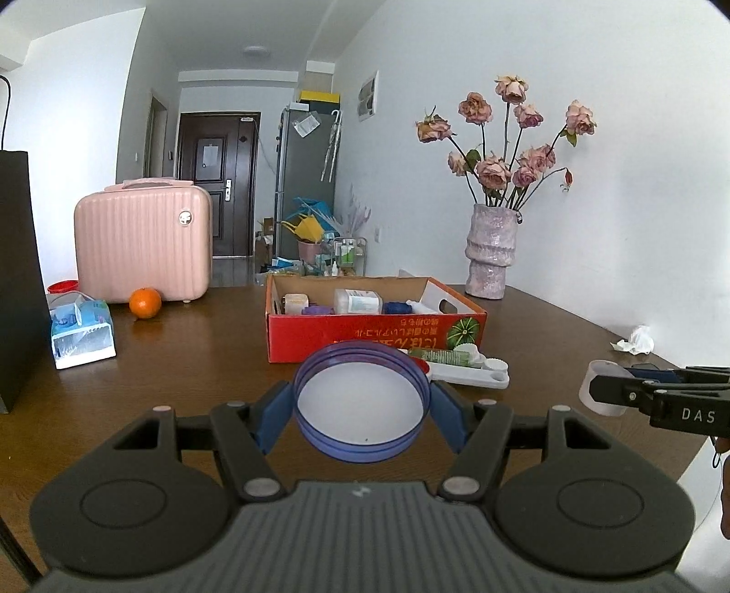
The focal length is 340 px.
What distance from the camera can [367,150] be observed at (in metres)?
2.35

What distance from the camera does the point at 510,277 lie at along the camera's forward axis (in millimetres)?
1057

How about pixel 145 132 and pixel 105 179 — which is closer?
pixel 105 179

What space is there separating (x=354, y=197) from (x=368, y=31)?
151.3 cm

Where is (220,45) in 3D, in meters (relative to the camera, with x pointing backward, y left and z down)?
(-2.749, 1.596, -2.892)

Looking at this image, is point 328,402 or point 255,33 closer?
point 328,402

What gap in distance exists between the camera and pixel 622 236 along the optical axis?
0.64 m

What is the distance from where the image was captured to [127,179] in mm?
2385

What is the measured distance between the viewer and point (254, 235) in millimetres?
4685

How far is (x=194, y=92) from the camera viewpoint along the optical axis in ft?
12.15

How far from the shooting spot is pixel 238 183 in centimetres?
440.4

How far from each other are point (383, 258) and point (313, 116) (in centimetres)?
178.8

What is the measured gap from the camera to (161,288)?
0.60 meters

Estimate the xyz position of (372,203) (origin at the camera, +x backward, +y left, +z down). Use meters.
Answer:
(-2.279, -0.066, -0.692)

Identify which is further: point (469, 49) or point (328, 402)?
point (469, 49)

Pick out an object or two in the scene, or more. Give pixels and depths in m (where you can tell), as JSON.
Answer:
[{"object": "round blue lid", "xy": [361, 407], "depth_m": 0.140}, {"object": "desk", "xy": [192, 365], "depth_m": 0.420}, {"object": "red cardboard box", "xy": [366, 335]}]

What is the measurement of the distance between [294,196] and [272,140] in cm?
188.4

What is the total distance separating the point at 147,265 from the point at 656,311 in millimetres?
1094
